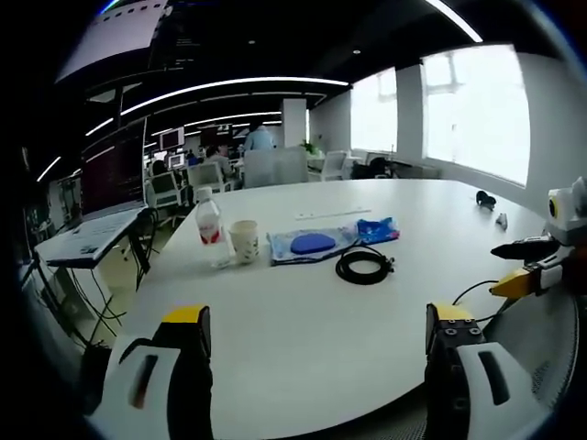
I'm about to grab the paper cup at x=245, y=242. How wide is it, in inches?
I'd say 2 inches.

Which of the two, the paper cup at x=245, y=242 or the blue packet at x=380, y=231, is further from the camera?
I'd go with the blue packet.

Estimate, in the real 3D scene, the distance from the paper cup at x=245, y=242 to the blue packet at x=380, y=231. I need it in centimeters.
The distance is about 36 centimeters.

